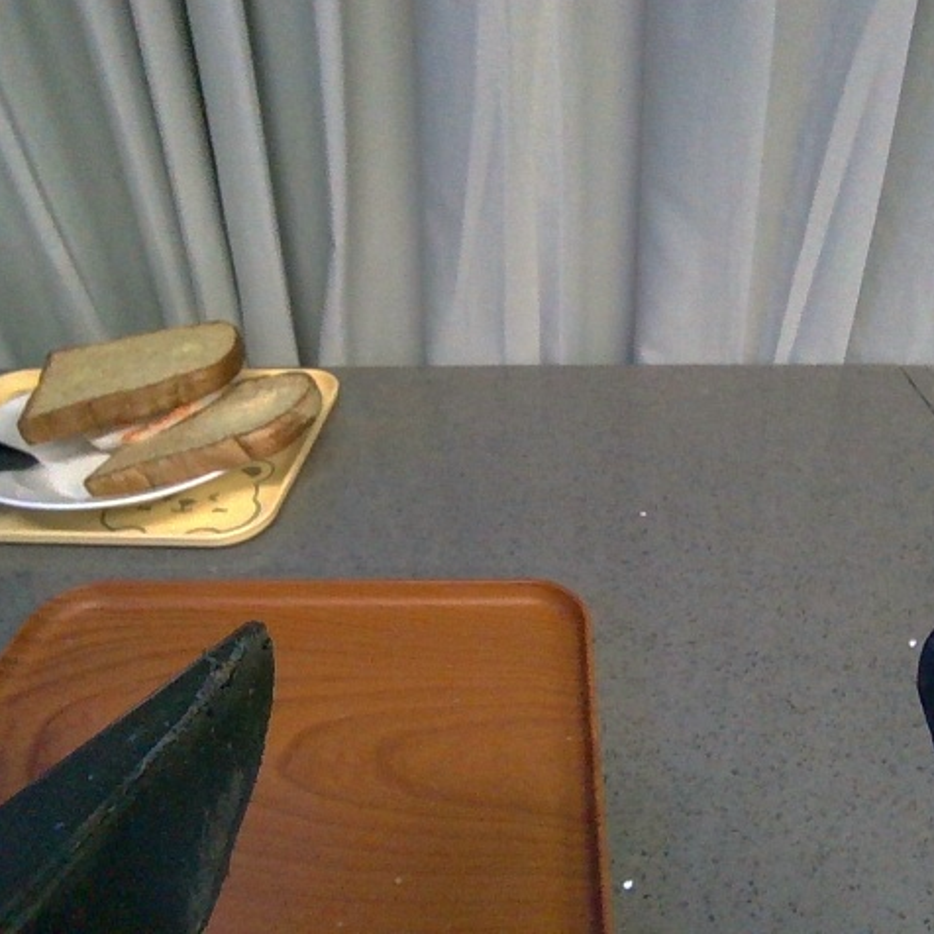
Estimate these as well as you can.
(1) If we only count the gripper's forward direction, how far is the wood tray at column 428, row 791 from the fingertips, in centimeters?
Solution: 15.0 centimeters
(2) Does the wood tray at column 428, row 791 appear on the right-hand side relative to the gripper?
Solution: No
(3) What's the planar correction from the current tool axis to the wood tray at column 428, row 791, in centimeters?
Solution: Left: 5.4 centimeters; down: 22.4 centimeters
